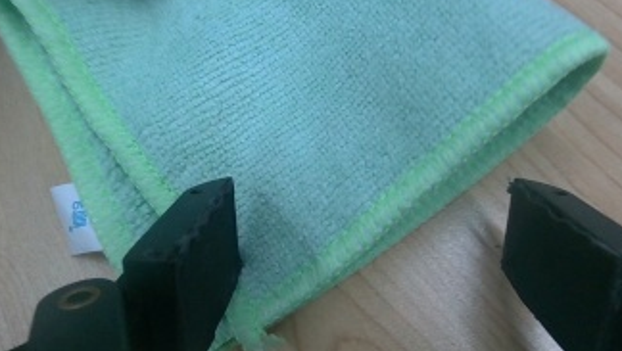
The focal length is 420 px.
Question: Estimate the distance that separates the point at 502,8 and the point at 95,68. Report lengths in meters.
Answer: They're about 0.095 m apart.

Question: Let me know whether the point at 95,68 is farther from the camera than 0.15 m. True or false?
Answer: false

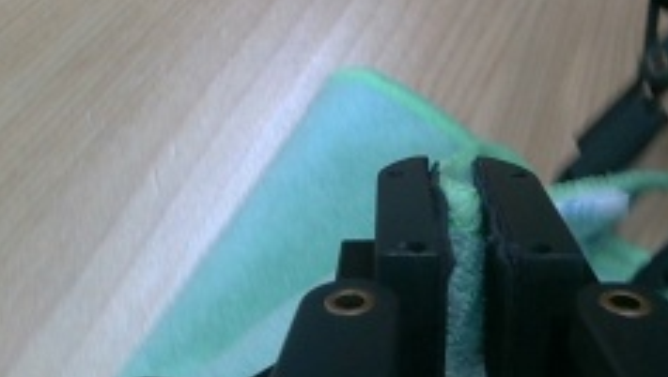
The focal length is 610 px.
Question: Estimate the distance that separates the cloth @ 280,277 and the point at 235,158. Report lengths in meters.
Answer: They're about 0.045 m apart.

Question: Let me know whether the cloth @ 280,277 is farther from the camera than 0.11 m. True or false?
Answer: true

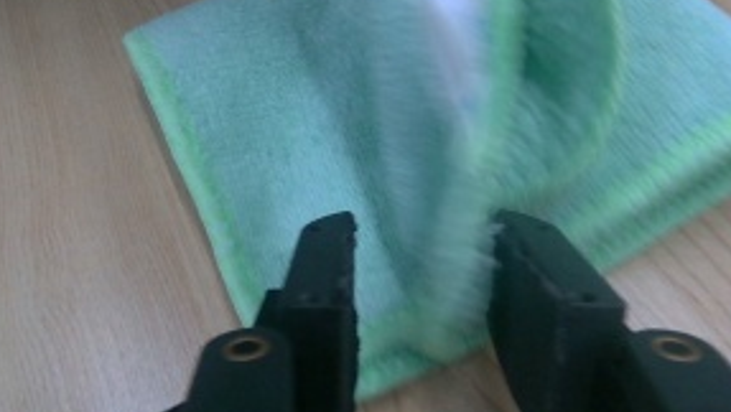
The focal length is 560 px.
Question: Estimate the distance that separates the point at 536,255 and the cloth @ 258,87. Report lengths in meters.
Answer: They're about 0.098 m apart.

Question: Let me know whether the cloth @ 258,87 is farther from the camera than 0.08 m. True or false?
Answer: true

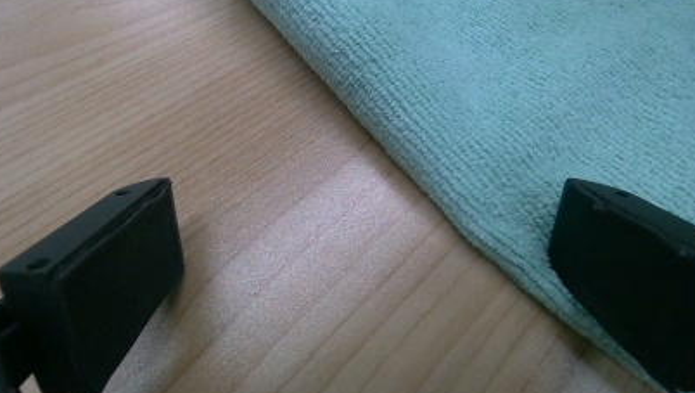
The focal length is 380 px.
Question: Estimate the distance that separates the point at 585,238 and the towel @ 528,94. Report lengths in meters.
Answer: They're about 0.046 m apart.

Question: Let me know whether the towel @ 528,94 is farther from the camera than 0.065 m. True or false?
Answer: true

